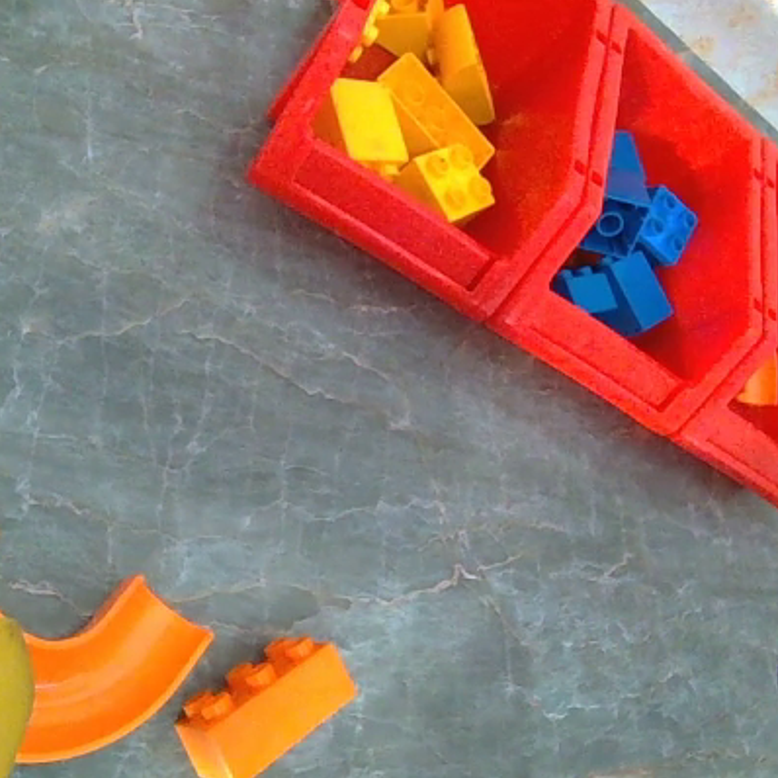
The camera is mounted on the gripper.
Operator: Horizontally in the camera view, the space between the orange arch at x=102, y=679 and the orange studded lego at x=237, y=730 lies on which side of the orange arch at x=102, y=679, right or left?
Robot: right
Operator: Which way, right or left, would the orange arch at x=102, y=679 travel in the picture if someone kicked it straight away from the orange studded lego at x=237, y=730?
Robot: left
